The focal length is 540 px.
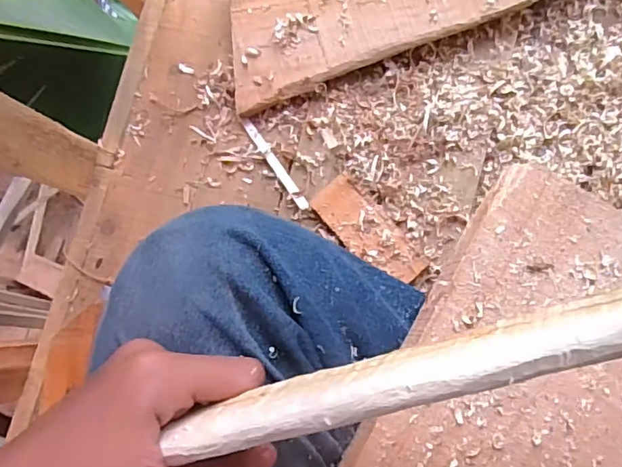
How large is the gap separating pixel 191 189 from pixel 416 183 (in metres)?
0.217

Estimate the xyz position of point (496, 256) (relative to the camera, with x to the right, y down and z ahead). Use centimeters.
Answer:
(10.1, 1.2, 28.3)

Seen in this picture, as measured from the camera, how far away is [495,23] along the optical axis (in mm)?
499

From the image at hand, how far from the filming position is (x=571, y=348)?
0.146 metres

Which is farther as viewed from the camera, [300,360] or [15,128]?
[15,128]

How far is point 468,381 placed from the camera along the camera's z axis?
16.0cm

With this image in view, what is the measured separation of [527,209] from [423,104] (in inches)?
9.35

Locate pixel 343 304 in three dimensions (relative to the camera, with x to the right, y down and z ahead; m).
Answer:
(0.018, 0.038, 0.285)

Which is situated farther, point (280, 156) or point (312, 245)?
point (280, 156)

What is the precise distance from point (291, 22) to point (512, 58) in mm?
213

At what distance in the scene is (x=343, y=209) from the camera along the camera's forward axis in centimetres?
49.4

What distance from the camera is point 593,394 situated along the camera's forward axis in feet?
0.891

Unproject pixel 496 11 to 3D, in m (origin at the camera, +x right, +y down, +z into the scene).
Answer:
(0.168, -0.201, 0.471)

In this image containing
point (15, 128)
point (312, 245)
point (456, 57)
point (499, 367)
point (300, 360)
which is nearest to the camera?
point (499, 367)

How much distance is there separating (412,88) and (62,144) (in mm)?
321

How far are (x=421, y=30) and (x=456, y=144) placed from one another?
0.358 ft

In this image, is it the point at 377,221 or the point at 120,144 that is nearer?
the point at 377,221

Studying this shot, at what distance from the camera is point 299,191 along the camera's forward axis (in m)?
0.511

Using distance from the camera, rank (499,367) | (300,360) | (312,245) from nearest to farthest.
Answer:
(499,367) < (300,360) < (312,245)

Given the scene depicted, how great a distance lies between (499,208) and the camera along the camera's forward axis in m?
0.289

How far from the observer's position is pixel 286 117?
0.526 metres

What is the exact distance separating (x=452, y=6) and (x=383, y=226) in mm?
211

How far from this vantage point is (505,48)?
19.33 inches
